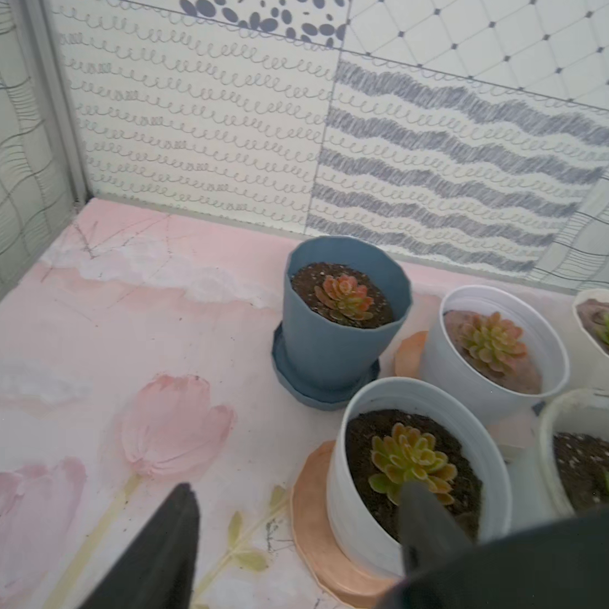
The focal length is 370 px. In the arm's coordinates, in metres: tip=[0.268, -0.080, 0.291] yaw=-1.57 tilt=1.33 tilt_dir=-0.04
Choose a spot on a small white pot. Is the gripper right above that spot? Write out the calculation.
Small white pot: pixel (601, 373)
Where the gripper would land: below the image
Error right in the image ≈ 0.340 m
Error up in the image ≈ 0.195 m
Image right, in the arm's axes = (cos(yaw), sin(yaw)) = (cos(-1.57), sin(-1.57)) = (0.001, -1.000)
Image up, in the arm's axes = (-sin(yaw), cos(yaw)) = (1.000, 0.001)
Move = error right × image right + error up × image up = 0.340 × (0.001, -1.000) + 0.195 × (1.000, 0.001) = (0.195, -0.340) m
New position = tip + move = (0.268, -0.080) + (0.195, -0.340) = (0.463, -0.420) m
Distance to move = √(0.195² + (-0.340)²) = 0.392 m
Lined up (within 0.02 m)? 0.392 ≥ 0.02, so no
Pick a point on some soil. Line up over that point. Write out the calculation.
Soil: pixel (373, 423)
Where the gripper would land: below the image
Error right in the image ≈ 0.095 m
Error up in the image ≈ 0.132 m
Image right, in the arm's axes = (cos(yaw), sin(yaw)) = (cos(-1.57), sin(-1.57)) = (0.001, -1.000)
Image up, in the arm's axes = (-sin(yaw), cos(yaw)) = (1.000, 0.001)
Move = error right × image right + error up × image up = 0.095 × (0.001, -1.000) + 0.132 × (1.000, 0.001) = (0.132, -0.095) m
New position = tip + move = (0.268, -0.080) + (0.132, -0.095) = (0.400, -0.175) m
Distance to move = √(0.132² + (-0.095)²) = 0.163 m
Lined up before the move (within 0.02 m)? 0.163 ≥ 0.02, so no
